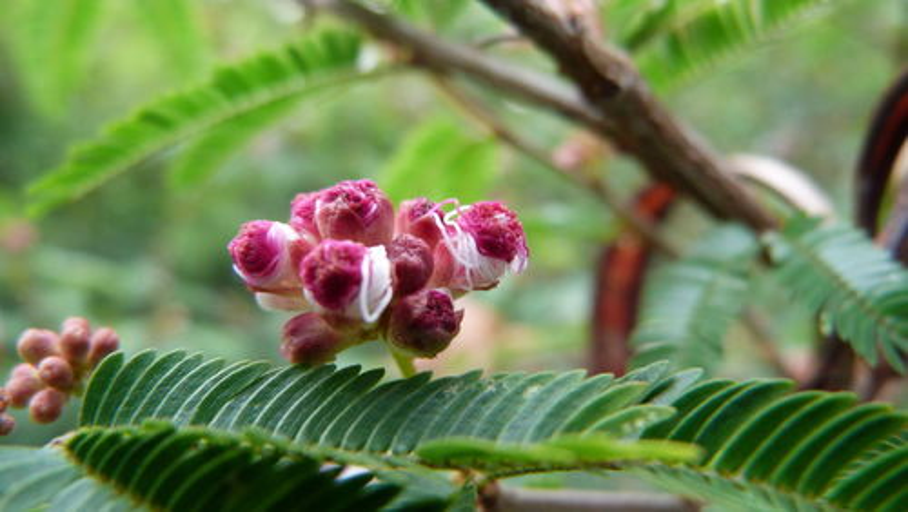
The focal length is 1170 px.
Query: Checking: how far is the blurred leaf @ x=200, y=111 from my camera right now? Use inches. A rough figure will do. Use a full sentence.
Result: Along the camera's viewing axis, the blurred leaf @ x=200, y=111 is 5 inches out.
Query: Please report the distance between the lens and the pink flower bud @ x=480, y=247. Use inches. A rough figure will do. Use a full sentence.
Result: The pink flower bud @ x=480, y=247 sits 3 inches from the camera.
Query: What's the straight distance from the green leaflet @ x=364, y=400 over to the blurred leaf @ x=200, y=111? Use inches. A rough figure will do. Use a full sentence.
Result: Between the green leaflet @ x=364, y=400 and the blurred leaf @ x=200, y=111, the distance is 2 inches.
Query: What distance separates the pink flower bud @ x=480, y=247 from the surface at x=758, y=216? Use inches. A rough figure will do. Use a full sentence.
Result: The pink flower bud @ x=480, y=247 and the surface at x=758, y=216 sit about 2 inches from each other.
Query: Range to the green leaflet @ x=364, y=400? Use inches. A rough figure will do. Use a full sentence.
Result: Looking through the camera, the green leaflet @ x=364, y=400 is about 3 inches away.
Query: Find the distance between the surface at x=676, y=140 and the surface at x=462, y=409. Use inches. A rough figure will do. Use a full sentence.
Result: The 3D distance between the surface at x=676, y=140 and the surface at x=462, y=409 comes to 2 inches.
